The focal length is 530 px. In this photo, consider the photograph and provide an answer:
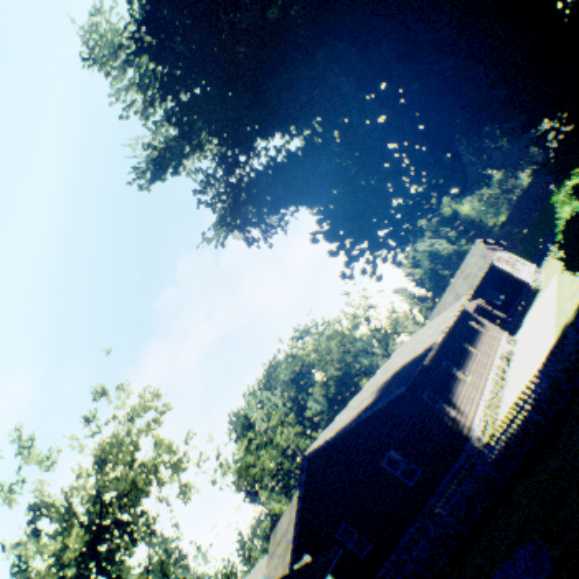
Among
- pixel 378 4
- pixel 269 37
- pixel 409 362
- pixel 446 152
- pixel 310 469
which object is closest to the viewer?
pixel 269 37

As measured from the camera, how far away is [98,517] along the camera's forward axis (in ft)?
97.8

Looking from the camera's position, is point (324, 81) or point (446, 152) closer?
point (324, 81)

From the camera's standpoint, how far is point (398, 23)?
2198cm

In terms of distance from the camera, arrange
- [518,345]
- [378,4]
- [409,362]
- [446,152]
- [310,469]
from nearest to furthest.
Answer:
[378,4] → [446,152] → [310,469] → [409,362] → [518,345]

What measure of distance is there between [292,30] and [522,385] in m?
20.8

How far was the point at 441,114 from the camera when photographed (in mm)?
23344

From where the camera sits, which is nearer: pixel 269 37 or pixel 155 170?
pixel 269 37

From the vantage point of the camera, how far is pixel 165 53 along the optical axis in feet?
71.9

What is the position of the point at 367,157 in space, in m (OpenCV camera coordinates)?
(3.37, -5.93, 23.45)

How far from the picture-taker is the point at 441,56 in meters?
23.4

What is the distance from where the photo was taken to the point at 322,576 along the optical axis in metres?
14.1

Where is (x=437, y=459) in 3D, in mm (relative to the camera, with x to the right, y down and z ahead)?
(6476, 7429, 25711)

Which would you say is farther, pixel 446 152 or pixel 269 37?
pixel 446 152

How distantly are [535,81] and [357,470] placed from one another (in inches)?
765

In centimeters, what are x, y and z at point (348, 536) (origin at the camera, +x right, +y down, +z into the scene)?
(310, 1363, 3200)

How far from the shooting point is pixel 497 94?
71.7ft

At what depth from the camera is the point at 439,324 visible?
38180mm

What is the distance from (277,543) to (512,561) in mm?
22290

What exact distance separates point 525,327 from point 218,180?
2675cm

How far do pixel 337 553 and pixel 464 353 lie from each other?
22.6m

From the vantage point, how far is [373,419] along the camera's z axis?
2666 centimetres

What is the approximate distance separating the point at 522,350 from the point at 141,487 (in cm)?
2530
